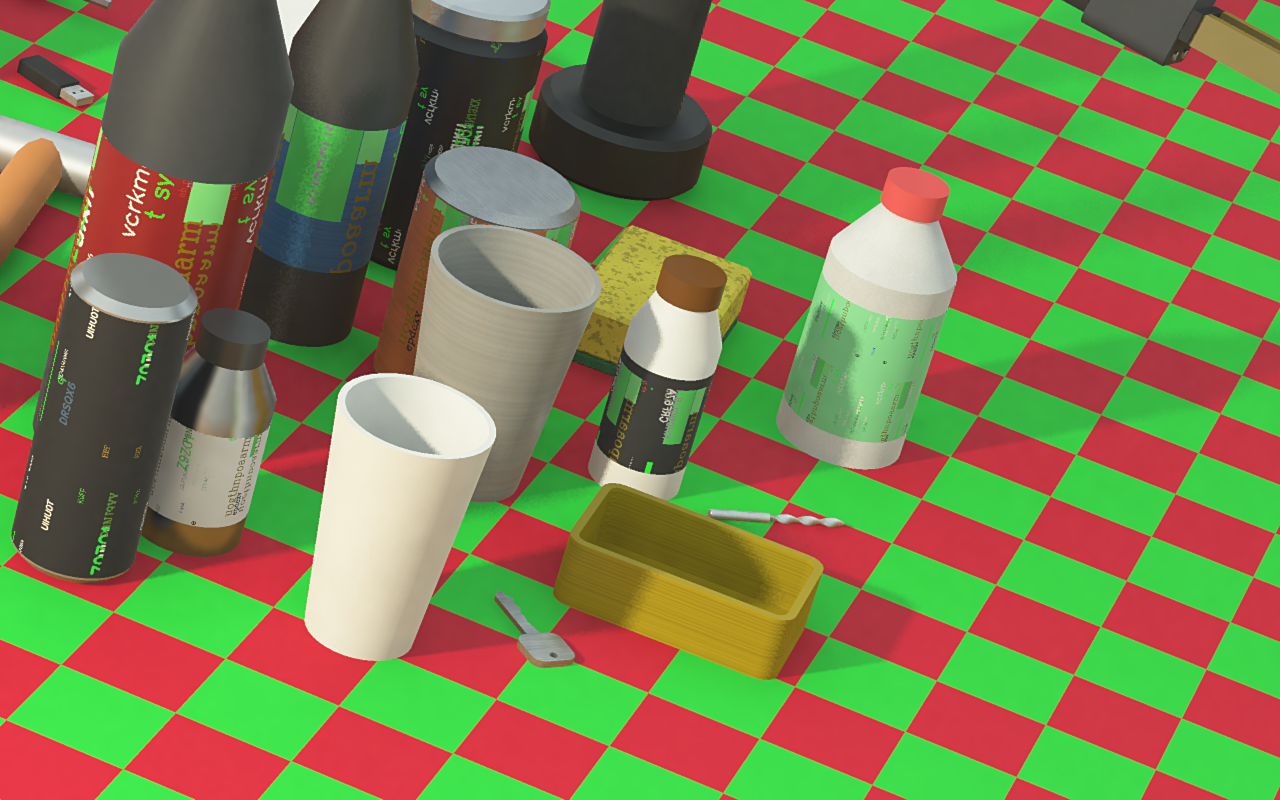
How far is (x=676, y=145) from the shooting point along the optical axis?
2.486 m

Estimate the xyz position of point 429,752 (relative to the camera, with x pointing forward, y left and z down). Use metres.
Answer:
(1.990, 0.086, 0.144)

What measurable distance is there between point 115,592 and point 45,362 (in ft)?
0.621

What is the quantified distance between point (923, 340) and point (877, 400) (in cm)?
3.6

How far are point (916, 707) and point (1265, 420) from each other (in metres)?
0.411

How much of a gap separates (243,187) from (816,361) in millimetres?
347

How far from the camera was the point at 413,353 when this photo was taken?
7.304 ft

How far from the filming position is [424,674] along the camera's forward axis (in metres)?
2.041

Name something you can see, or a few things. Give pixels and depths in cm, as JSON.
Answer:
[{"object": "plug", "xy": [53, 80], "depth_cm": 242.3}]

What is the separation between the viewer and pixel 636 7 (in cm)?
246.2

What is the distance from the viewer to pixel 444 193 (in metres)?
2.195

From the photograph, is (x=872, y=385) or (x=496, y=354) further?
(x=872, y=385)

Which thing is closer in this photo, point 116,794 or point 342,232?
point 116,794

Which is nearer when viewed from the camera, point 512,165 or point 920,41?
point 512,165

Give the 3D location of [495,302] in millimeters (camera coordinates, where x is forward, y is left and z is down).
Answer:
(2119, 63, -43)

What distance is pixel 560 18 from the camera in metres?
2.672

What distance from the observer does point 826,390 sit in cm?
228.6

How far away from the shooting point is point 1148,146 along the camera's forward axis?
2.728 meters
